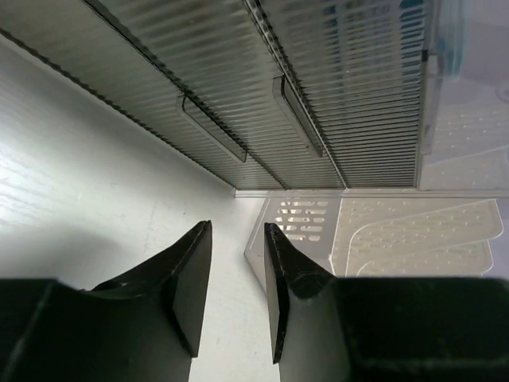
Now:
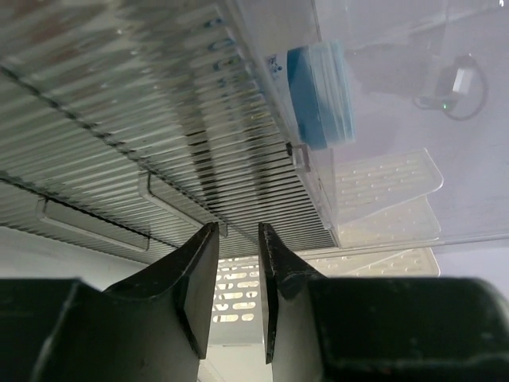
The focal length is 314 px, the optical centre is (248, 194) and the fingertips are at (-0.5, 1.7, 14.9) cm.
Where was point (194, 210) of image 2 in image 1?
[307, 125]
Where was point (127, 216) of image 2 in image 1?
[238, 128]
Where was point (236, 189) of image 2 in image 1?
[352, 108]
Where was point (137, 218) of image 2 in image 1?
[247, 129]
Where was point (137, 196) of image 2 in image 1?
[261, 101]
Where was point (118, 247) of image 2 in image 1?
[222, 154]
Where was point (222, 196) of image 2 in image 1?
[335, 114]
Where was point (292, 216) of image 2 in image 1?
[390, 146]
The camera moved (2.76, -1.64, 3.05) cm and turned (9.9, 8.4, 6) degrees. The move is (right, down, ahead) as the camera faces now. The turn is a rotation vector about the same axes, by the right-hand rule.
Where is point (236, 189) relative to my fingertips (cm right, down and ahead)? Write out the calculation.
In image 1: (352, 108)
Lens distortion: small
Without the rotation = (352, 108) rotated by (-9.9, -8.4, -6) degrees = (294, 159)
Parallax in x = 294 - 236 = 58 px
Pixels from centre = 294 - 248 = 46 px
Depth = (focal length * move right - pixels from centre * move ahead) / parallax = (314 * 2.76 - 46 * 3.05) / 58 = (866.64 - 140.3) / 58 = 726.34 / 58 = 12.5 cm
Right of the camera = (x - centre x) * depth / focal length = (236 - 248) * 12.5 / 314 = -0.5 cm
Down from the camera = (y - centre y) * depth / focal length = (189 - 194) * 12.5 / 314 = -0.2 cm
From the fingertips = (right, down, depth) - fingertips = (-0.5, -0.2, 12.5) - (-0.5, 1.7, 14.9) = (0.0, -1.9, -2.4) cm
Is that point where the fingertips would close? no
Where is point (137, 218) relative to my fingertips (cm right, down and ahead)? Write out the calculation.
In image 1: (247, 129)
Lens distortion: small
Without the rotation = (247, 129) rotated by (-9.9, -8.4, -6) degrees = (197, 187)
Parallax in x = 197 - 137 = 60 px
Pixels from centre = 197 - 248 = -51 px
Depth = (focal length * move right - pixels from centre * move ahead) / parallax = (314 * 2.76 - (-51) * 3.05) / 60 = (866.64 - (-155.55)) / 60 = 1022.19 / 60 = 17.0 cm
Right of the camera = (x - centre x) * depth / focal length = (137 - 248) * 17.0 / 314 = -6.0 cm
Down from the camera = (y - centre y) * depth / focal length = (218 - 194) * 17.0 / 314 = 1.3 cm
From the fingertips = (right, down, depth) - fingertips = (-6.0, 1.3, 17.0) - (-0.5, 1.7, 14.9) = (-5.5, -0.4, 2.1) cm
Is that point where the fingertips would close? no
